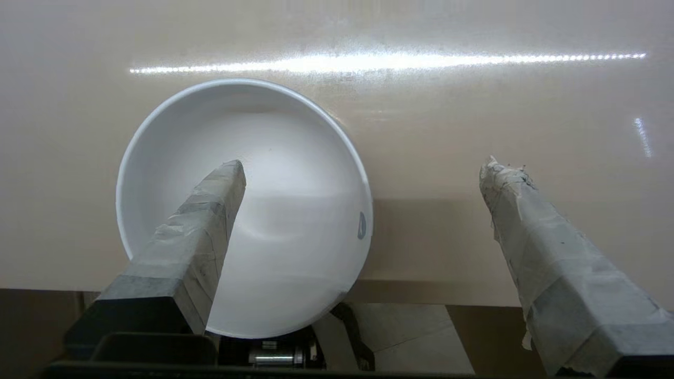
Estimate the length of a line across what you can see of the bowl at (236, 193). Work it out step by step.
Real size ~ 11.3 cm
Endpoints: (150, 114), (345, 293)
Apparent size = sqrt((345 - 150)**2 + (293 - 114)**2) = 265 px
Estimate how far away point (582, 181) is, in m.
0.19
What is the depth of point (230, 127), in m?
0.17
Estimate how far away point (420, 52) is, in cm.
18.6
